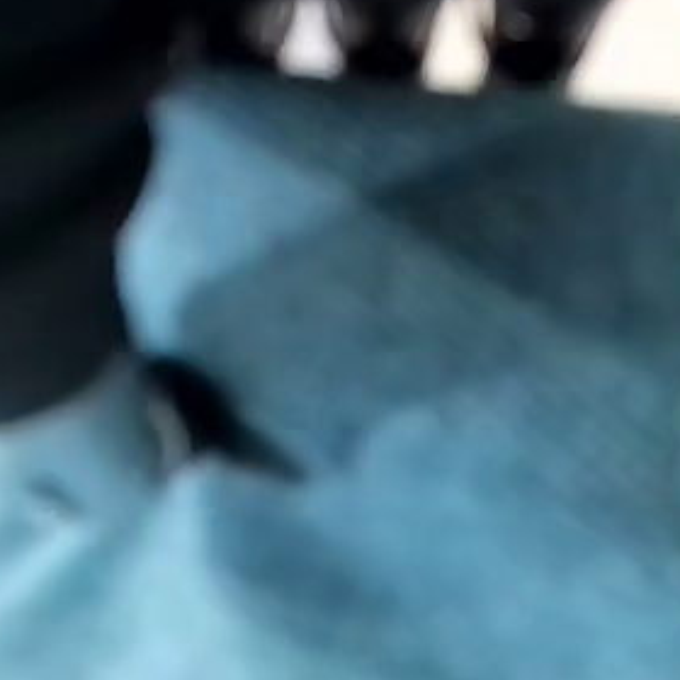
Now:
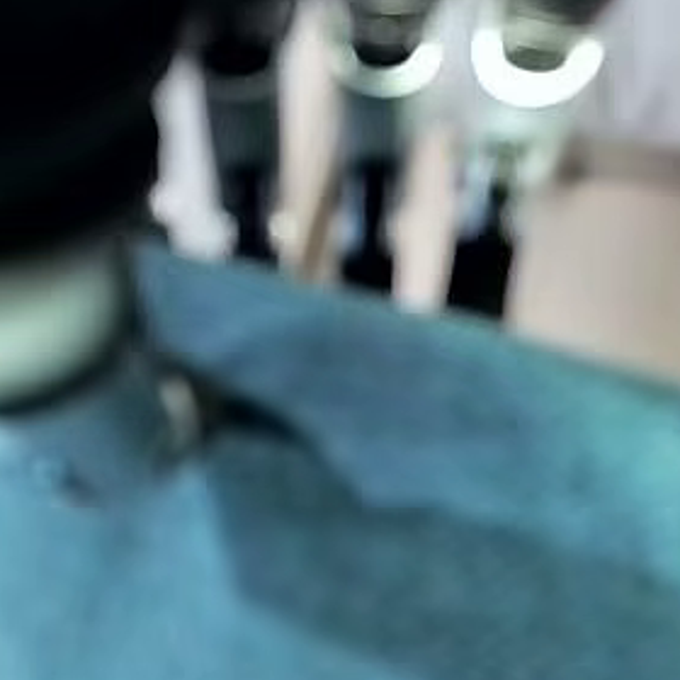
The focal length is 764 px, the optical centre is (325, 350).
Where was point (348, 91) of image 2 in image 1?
moved
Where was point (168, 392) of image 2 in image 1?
on the gripper
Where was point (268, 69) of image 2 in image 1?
on the gripper
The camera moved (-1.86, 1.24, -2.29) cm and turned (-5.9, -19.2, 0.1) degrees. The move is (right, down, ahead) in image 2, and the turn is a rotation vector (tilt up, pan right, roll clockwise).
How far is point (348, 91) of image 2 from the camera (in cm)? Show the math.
Same point in image 1: it moved, so can't triangulate
Depth ~ 11.7 cm
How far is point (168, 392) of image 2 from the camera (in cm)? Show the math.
Same point in image 1: it moves with the camera, so can't triangulate
Depth ~ 8.9 cm
